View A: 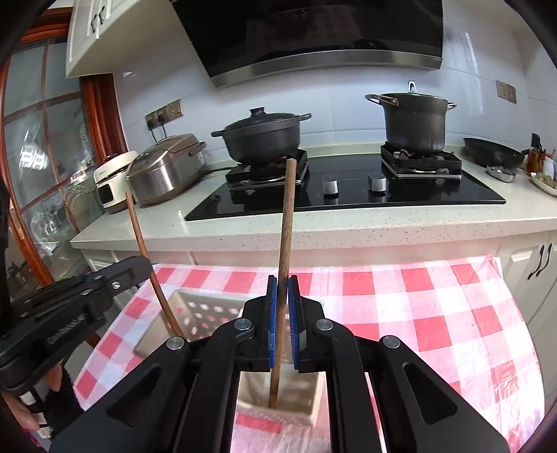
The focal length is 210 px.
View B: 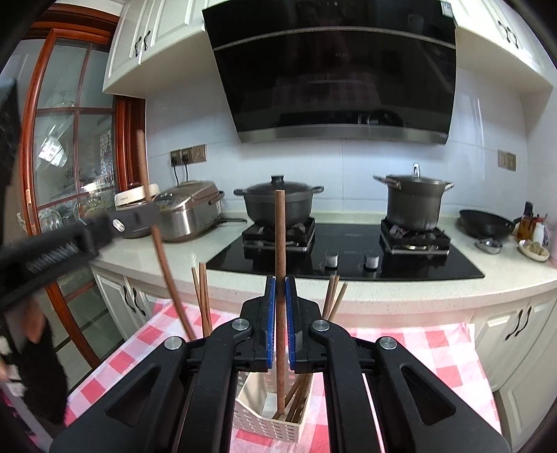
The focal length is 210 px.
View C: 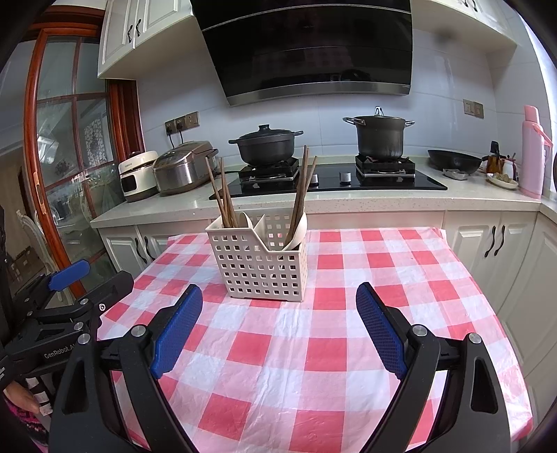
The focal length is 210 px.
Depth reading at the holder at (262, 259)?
33.3 centimetres.

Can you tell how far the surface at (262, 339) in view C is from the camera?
29.9 centimetres.

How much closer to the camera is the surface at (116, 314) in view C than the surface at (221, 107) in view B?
58.5 centimetres.

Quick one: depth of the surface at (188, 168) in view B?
109.8 centimetres.

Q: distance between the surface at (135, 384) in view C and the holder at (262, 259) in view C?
29.2 centimetres.

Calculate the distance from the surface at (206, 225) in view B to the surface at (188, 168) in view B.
44.7 centimetres.

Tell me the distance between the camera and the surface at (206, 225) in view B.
87.5 centimetres.

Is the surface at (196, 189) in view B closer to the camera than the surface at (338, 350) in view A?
Nope.

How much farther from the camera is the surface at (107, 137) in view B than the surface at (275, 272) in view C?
61.8 centimetres.

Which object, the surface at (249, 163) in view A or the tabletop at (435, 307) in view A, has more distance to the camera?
The surface at (249, 163) in view A.

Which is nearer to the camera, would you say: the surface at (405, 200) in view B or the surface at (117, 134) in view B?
The surface at (405, 200) in view B.

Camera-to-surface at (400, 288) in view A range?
31.9 centimetres.

